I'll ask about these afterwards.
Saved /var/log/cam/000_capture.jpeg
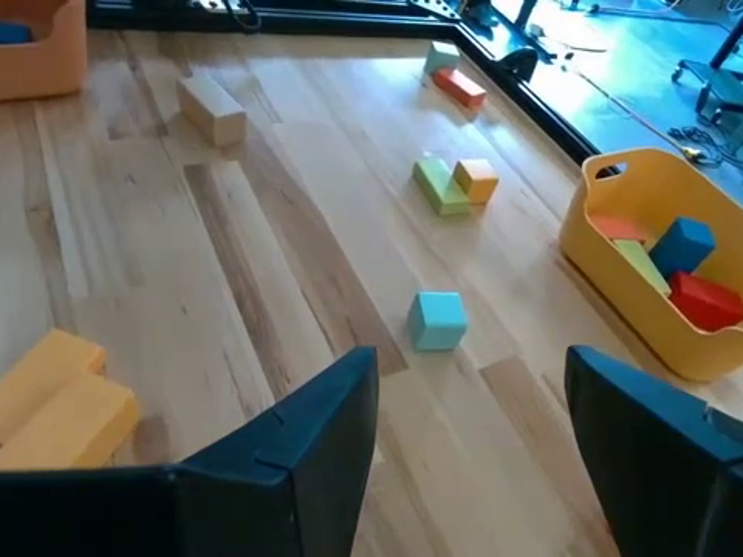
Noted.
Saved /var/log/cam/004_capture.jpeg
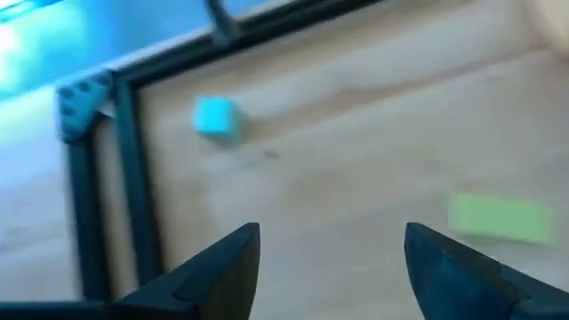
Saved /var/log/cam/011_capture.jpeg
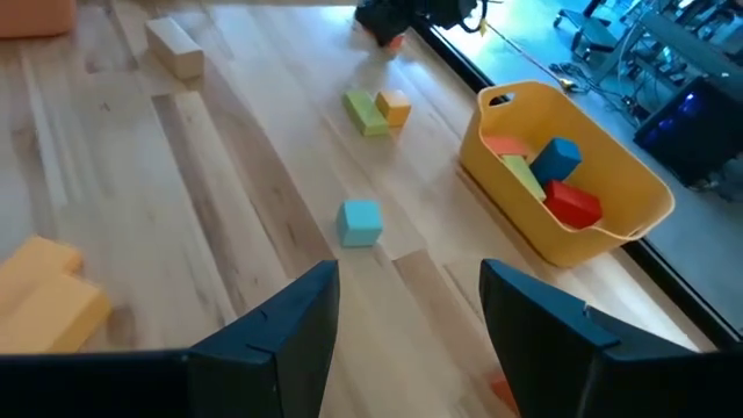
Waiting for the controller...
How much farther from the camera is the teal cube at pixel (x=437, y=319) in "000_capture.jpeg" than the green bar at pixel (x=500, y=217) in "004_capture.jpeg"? 6.8 centimeters
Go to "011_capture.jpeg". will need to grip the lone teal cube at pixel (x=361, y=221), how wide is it 3.7 centimeters
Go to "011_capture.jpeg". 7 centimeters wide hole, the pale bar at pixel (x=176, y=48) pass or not yes
